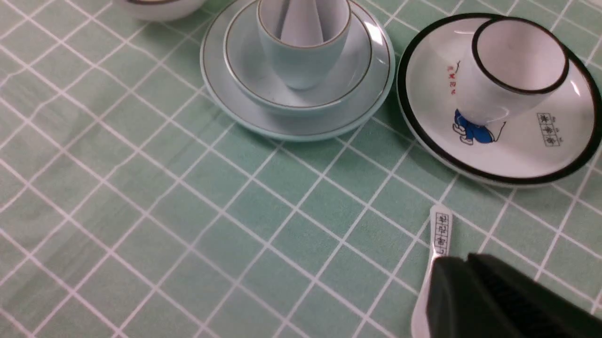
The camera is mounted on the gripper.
What distance is the spot at pixel 70,116 from the camera at? [millimetres] Number only. -> 390
Estimate the camera's range to the spot at pixel 372,219. [millimetres] Number only. -> 364
From the camera, how far is the spot at pixel 243,49? [millimetres] Number only. -> 387
Need to know if the spot at pixel 47,300 is further from the camera than the spot at pixel 480,312. Answer yes or no. -> Yes
Of the spot at pixel 520,104 and the spot at pixel 587,15, which lies nearer to the camera? -> spot at pixel 520,104
